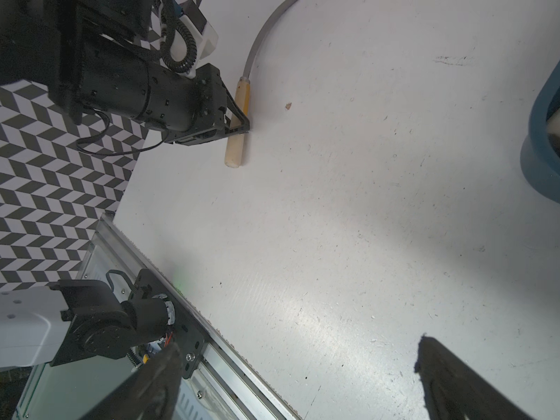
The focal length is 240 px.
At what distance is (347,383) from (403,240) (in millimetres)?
158

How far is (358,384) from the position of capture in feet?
0.82

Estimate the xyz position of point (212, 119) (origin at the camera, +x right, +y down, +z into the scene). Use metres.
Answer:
(-0.078, -0.097, 0.271)

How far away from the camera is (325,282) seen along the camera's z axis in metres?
0.28

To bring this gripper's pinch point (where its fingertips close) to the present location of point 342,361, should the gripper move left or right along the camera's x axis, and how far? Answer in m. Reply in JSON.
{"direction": "right", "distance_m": 0.066}

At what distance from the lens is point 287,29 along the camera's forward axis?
377 mm

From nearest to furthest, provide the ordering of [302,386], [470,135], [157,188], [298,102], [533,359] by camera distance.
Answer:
1. [533,359]
2. [470,135]
3. [302,386]
4. [298,102]
5. [157,188]

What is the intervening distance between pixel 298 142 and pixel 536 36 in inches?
10.05

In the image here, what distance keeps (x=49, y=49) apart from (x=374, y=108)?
31.4 cm

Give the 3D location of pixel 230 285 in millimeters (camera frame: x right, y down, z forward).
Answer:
(-73, 104, 342)

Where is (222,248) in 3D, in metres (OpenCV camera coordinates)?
(-0.088, 0.055, 0.359)

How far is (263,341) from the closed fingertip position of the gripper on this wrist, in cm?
23.8

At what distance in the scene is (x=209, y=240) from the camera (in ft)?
1.22

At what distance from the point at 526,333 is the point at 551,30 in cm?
26.9

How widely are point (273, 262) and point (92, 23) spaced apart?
0.938 ft

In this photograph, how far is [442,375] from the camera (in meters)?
0.07

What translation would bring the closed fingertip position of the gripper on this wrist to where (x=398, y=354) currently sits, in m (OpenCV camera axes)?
(0.119, 0.085, 0.148)

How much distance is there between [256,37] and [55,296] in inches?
17.64

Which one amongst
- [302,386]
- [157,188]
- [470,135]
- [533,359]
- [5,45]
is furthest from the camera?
[157,188]

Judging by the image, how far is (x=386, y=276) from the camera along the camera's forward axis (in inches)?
10.16

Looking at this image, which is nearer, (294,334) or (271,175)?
(294,334)

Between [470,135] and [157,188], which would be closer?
[470,135]

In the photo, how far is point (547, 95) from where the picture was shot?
17.7 cm

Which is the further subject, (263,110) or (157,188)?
(157,188)

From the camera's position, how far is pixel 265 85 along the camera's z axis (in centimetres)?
37.0

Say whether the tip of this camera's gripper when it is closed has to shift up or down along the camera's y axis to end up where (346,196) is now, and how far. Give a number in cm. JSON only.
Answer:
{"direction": "up", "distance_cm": 6.8}

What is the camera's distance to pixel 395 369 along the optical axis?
0.788 ft
